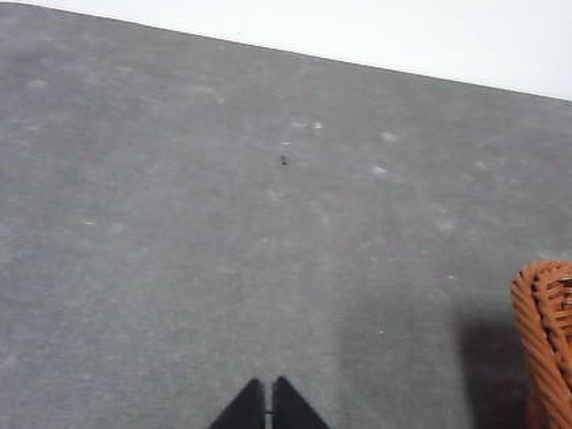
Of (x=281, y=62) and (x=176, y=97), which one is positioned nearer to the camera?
(x=176, y=97)

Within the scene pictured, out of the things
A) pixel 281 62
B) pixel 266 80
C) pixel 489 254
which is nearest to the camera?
pixel 489 254

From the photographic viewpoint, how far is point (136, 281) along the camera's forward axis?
0.331 m

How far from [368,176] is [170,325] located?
0.243 m

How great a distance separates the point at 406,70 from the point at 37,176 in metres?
0.494

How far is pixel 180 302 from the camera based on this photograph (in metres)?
0.323

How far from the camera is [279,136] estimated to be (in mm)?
531

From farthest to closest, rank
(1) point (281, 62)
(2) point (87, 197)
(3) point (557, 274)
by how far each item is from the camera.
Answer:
(1) point (281, 62) > (2) point (87, 197) > (3) point (557, 274)

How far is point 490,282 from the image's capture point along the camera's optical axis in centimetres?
39.5

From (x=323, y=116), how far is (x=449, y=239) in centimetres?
20.7

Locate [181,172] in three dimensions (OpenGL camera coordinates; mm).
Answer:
(-76, 31, -445)

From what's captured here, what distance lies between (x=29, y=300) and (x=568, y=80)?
2.259 feet

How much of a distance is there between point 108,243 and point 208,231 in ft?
0.207

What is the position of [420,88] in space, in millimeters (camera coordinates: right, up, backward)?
(153, 144, -714)

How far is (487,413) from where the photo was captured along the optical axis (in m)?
0.296

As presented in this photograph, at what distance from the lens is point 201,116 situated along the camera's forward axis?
0.537m

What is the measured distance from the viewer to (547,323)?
251 millimetres

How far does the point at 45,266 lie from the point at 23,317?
0.136 feet

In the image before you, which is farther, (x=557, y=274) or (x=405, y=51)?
(x=405, y=51)

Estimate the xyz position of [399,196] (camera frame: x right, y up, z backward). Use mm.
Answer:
(88, 14, -477)

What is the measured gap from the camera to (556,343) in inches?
9.49

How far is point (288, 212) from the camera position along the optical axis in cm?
42.6

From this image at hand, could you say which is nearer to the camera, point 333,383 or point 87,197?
point 333,383
